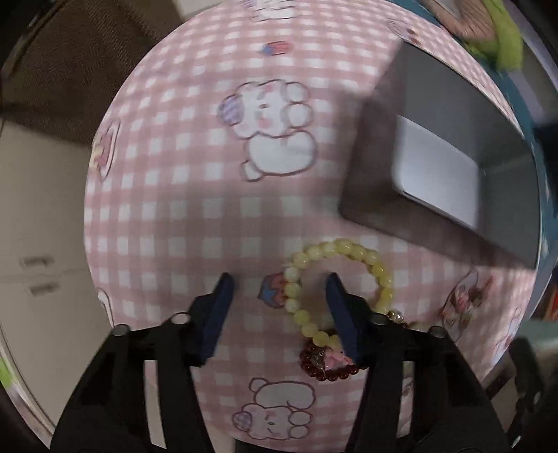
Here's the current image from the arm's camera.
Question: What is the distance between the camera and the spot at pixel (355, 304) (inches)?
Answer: Approx. 3.5 in

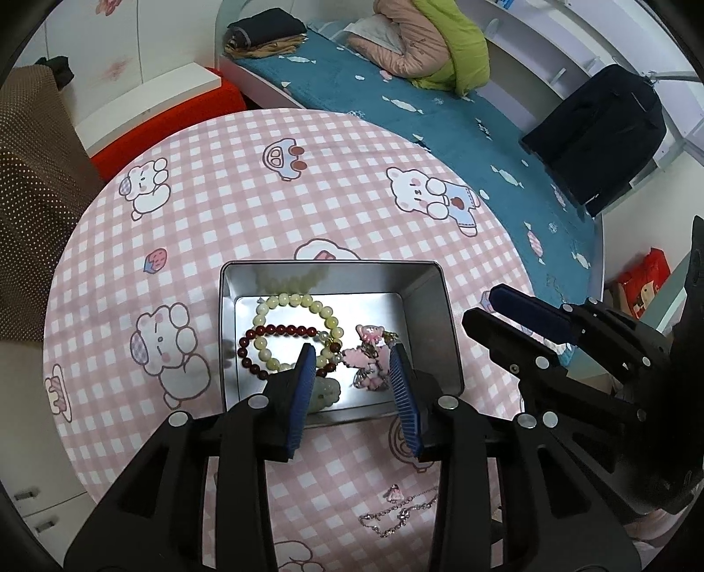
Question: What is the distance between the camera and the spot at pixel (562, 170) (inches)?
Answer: Approx. 38.8 in

